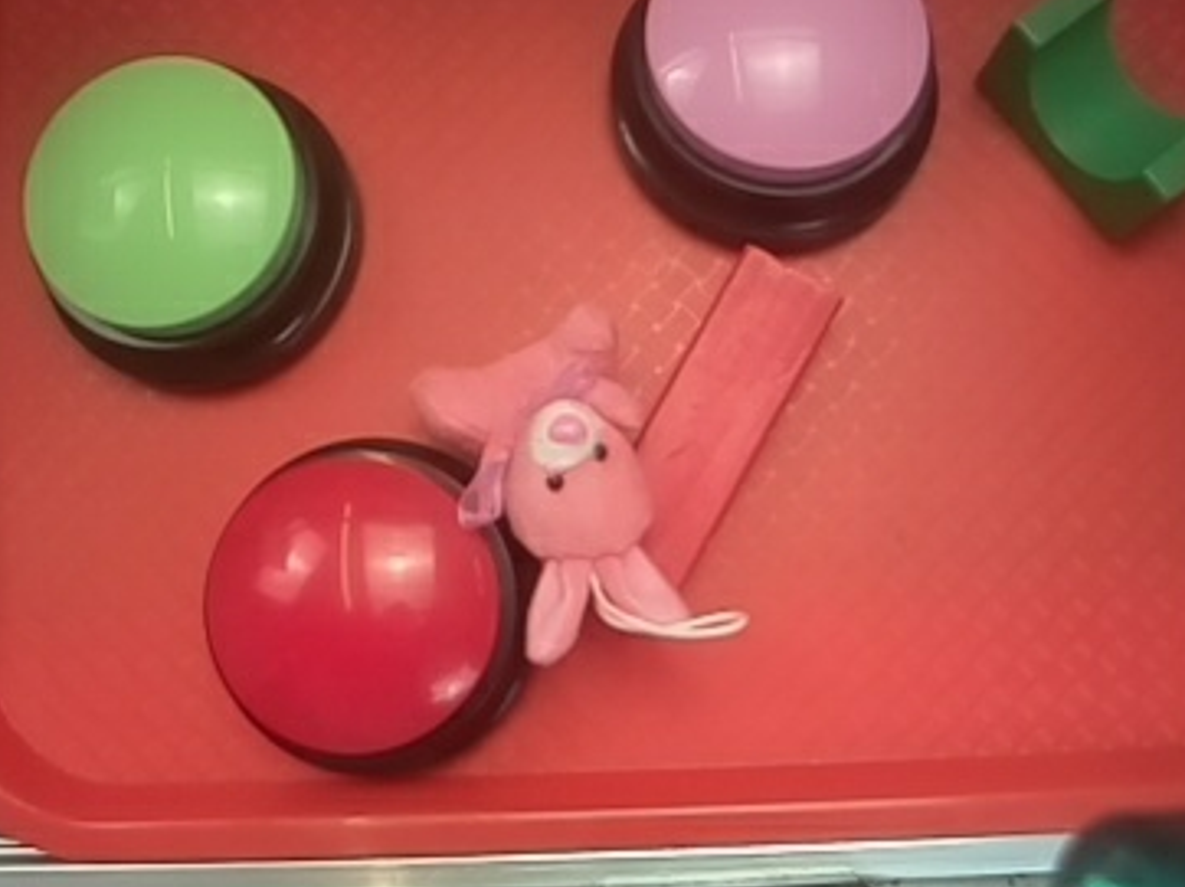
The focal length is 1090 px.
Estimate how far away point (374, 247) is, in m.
0.288
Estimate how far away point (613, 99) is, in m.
0.288
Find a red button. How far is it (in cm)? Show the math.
Position in the image: (358, 597)
Edges: (271, 475), (463, 748)
Apparent size = √((463 - 271)² + (748 - 475)²) = 334 px
True size ≈ 8.1 cm
Distance from the camera = focal length × true size / apparent size = 1090 × 8.1 / 334 = 26.4 cm
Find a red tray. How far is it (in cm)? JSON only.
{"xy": [1094, 623], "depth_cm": 28.8}
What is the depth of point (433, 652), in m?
0.253
